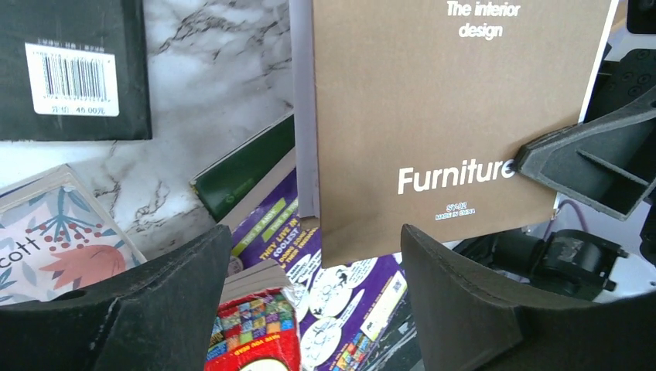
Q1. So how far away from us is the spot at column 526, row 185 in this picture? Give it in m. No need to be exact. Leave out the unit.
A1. 0.19

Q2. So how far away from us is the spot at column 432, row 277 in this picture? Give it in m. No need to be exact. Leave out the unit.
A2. 0.10

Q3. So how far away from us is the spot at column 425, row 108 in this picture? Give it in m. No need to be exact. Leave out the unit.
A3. 0.15

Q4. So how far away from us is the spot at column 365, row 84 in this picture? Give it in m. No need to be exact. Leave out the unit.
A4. 0.14

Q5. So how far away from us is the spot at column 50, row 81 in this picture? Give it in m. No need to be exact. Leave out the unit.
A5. 0.16

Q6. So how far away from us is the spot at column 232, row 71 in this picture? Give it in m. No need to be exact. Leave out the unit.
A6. 0.23

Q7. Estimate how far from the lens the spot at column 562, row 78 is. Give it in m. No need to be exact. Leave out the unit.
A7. 0.17

